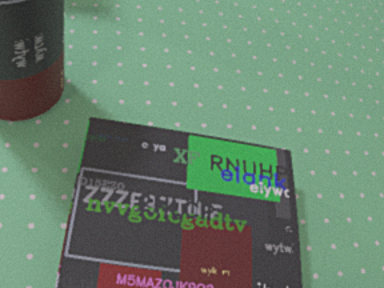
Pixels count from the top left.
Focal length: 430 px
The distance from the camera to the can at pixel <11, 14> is 8.0 inches.
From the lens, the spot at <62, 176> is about 10.2 inches away.
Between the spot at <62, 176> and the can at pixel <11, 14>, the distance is 4.2 inches.
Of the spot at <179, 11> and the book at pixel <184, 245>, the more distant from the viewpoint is the spot at <179, 11>.
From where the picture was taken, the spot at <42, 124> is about 11.0 inches away.
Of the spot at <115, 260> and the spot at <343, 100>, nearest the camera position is the spot at <115, 260>.
